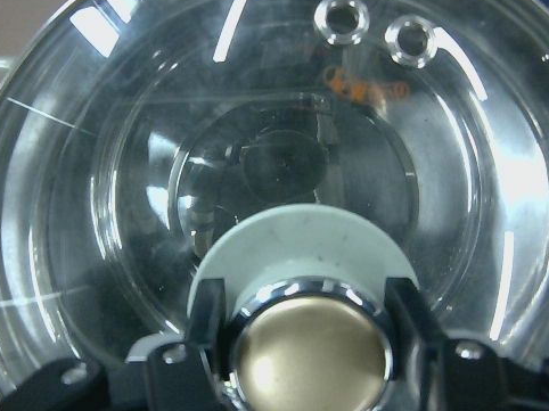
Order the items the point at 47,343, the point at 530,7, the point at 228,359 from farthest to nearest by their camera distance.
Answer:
1. the point at 47,343
2. the point at 530,7
3. the point at 228,359

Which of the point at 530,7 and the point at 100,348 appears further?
the point at 100,348

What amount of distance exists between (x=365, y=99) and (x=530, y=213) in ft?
0.248

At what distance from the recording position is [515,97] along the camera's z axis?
18.9 centimetres

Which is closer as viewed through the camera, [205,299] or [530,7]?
[205,299]

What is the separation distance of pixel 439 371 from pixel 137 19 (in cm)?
14.8

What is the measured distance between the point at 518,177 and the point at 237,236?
114 mm

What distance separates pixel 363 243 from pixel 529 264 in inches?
3.48

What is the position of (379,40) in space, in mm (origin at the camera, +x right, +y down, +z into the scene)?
(39, -61, 195)

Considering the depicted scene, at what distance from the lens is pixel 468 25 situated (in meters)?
0.184

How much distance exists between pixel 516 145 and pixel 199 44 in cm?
12.3

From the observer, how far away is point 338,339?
0.440 feet

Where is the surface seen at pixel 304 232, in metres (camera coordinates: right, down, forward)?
(0.009, 0.008, 0.152)

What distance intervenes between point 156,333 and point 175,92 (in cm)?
9.8

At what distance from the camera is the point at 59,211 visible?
0.657 ft

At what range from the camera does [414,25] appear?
0.622ft

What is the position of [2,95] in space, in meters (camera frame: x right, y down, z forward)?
(-0.090, -0.037, 0.175)

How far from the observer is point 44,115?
184 mm

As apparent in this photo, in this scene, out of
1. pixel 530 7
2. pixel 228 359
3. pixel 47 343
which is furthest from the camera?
pixel 47 343

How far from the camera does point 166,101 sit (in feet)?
0.668

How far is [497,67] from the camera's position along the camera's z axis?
187 millimetres

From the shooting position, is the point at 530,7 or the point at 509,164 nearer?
the point at 530,7

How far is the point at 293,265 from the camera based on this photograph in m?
0.148
